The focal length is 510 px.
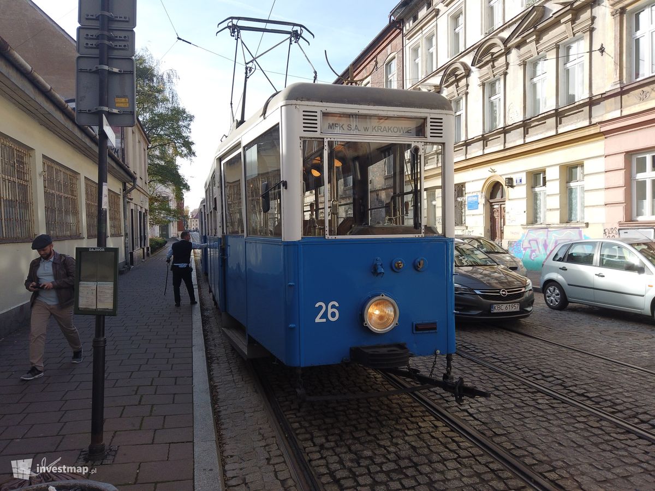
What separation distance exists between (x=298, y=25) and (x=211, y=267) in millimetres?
5072

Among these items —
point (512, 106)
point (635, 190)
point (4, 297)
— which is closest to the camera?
point (4, 297)

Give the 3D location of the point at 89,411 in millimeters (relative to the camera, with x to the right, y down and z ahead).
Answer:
(-2235, 1554, 4797)

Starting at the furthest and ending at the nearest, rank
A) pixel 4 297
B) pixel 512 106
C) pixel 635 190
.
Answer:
pixel 512 106 → pixel 635 190 → pixel 4 297

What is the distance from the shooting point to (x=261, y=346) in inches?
232

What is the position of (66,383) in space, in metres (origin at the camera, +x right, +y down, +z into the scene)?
(-2.89, 1.53, 5.66)

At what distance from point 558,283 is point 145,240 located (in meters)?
27.6

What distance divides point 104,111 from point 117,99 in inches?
6.5

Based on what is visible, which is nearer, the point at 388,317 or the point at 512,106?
the point at 388,317

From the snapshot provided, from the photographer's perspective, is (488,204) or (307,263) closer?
(307,263)

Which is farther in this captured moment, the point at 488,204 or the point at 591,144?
the point at 488,204

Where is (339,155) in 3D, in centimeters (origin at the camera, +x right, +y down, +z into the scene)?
(11, -77, 440)

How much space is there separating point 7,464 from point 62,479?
3.45ft

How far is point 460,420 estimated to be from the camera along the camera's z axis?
4.54m

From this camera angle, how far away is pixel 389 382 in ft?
18.4

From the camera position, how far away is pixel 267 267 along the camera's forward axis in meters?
4.97

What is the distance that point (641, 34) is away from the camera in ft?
47.5

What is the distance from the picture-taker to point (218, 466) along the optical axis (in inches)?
146

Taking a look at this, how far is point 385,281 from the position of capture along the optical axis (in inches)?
178

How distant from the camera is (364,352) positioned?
4.32 metres

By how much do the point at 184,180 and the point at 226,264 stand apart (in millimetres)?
37028

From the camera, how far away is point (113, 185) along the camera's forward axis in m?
21.4

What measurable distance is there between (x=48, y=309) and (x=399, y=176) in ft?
14.1
